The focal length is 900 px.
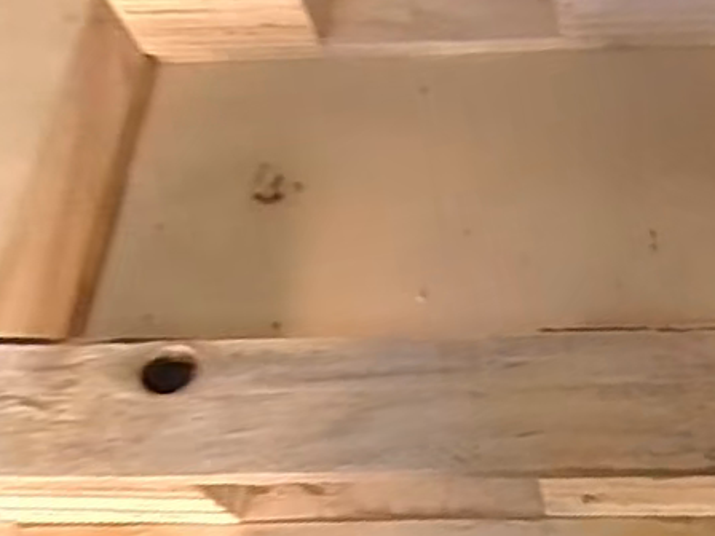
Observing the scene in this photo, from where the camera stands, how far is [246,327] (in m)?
0.53

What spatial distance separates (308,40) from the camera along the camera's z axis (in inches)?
23.11

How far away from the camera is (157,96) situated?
2.003ft

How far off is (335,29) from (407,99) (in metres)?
0.07

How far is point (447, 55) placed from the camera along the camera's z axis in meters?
0.57

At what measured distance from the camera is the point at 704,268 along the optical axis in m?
0.48

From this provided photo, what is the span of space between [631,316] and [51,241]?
13.22 inches

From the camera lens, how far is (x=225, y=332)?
1.753ft

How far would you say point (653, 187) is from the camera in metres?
0.51

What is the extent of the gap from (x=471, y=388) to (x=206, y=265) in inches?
9.50

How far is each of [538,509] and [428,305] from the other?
0.437 feet

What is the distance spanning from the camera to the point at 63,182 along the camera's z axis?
58.7 cm

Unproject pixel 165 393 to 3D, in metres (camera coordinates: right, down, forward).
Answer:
(-0.074, 0.051, 0.393)

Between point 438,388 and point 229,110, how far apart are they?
11.62 inches

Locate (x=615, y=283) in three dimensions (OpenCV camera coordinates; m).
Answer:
(0.146, 0.009, 0.491)

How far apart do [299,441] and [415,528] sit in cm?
10.8

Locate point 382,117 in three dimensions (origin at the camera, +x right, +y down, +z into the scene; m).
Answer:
(0.018, -0.095, 0.574)

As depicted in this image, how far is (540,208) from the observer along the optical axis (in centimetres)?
52.2
